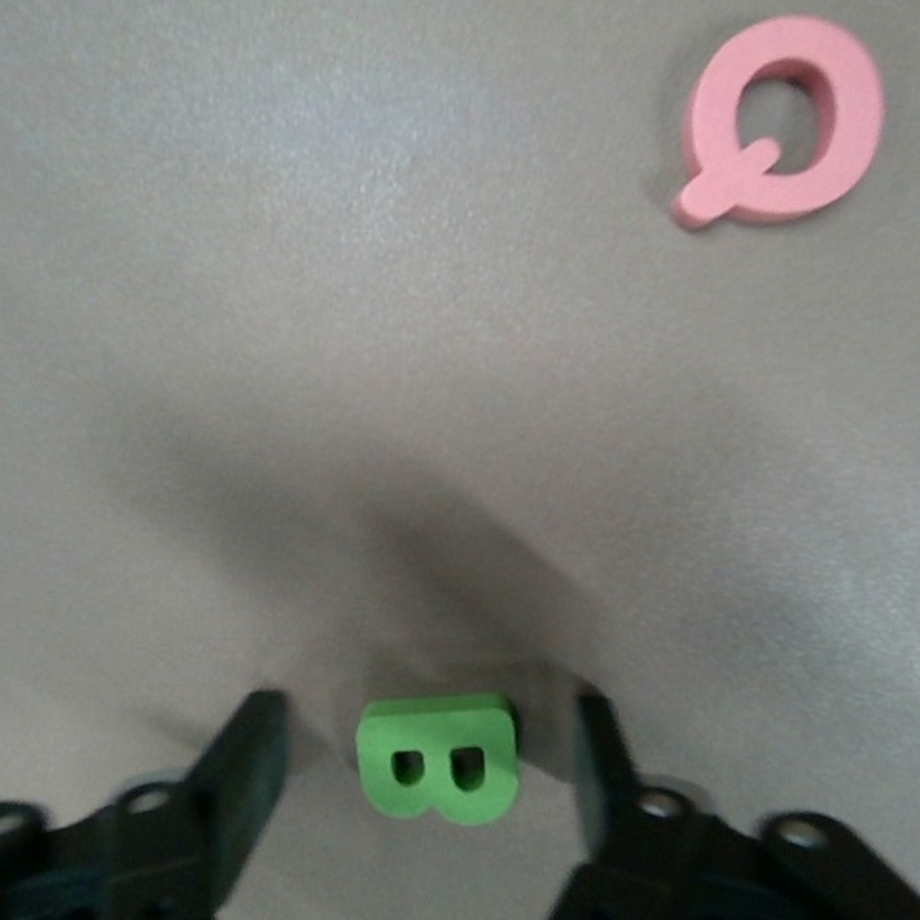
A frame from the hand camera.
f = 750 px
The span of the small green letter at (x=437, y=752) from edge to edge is 3 cm.
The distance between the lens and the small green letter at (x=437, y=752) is 15 cm.
